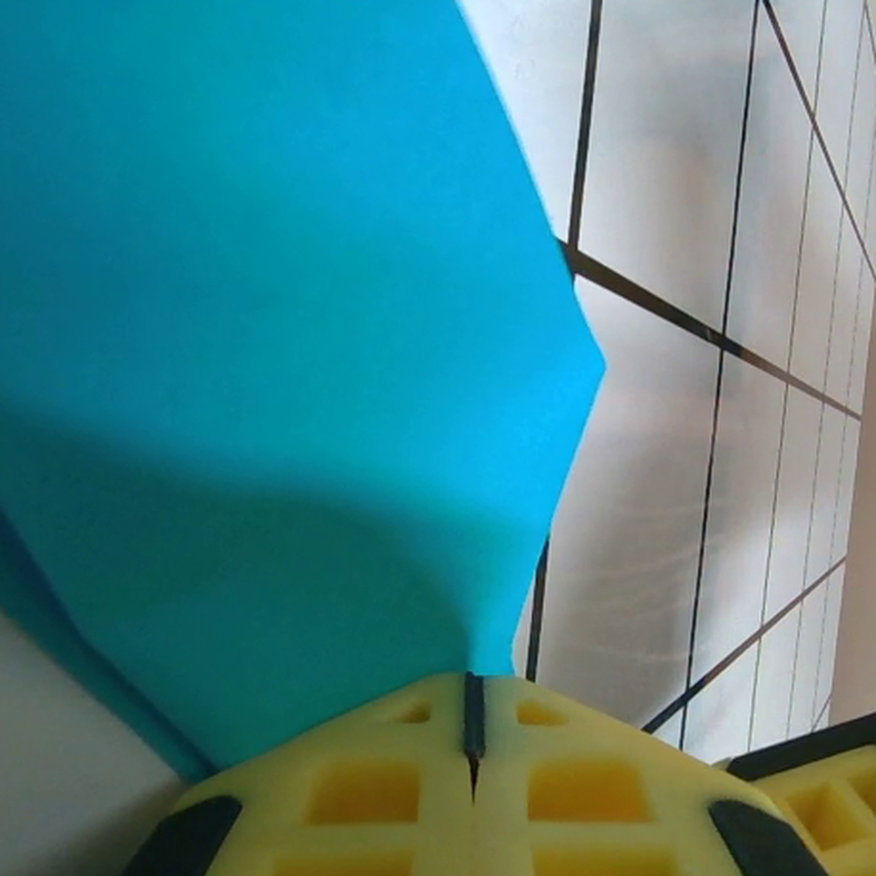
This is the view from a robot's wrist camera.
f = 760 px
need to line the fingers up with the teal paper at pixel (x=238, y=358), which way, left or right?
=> Looks like left.
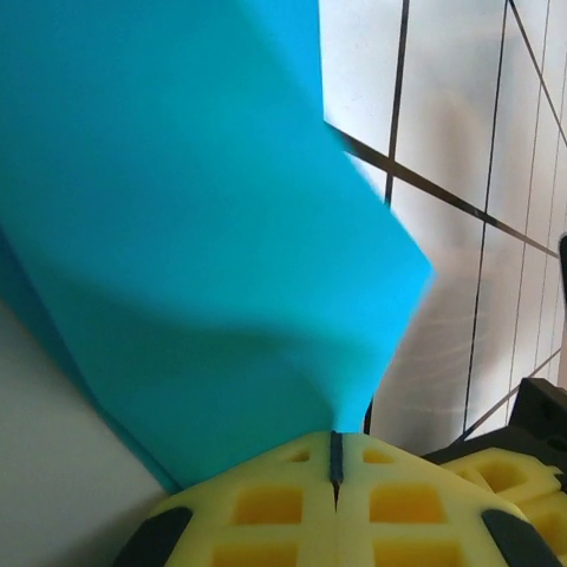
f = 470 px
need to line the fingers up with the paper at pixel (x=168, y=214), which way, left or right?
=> Looks like left.
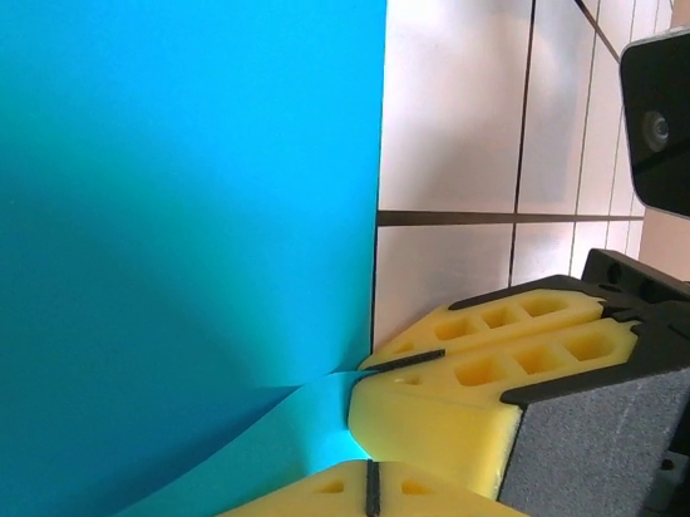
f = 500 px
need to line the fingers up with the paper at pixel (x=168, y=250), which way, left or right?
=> Looks like left.
